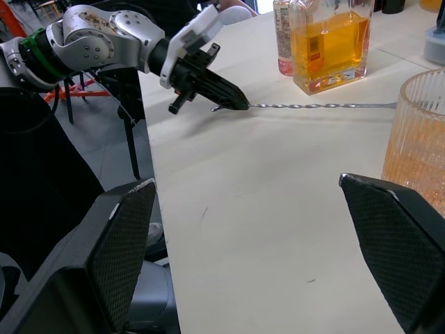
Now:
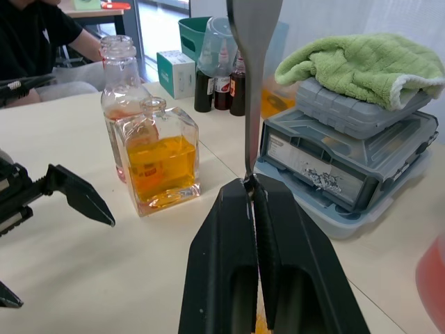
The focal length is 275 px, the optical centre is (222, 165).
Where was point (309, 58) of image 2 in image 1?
out of view
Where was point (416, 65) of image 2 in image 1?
out of view
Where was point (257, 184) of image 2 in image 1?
on the gripper
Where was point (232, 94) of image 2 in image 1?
out of view
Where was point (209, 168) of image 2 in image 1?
[371, 55]
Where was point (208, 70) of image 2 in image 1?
out of view
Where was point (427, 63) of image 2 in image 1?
out of view
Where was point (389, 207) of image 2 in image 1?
out of view
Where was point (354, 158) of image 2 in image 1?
out of view
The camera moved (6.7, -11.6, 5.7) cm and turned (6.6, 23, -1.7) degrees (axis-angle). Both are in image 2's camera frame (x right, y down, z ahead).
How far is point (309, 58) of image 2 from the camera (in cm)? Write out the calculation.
In image 1: out of view, so can't triangulate
Estimated depth ≈ 39.0 cm
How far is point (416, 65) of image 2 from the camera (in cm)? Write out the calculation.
In image 1: out of view, so can't triangulate
Estimated depth ≈ 31.3 cm
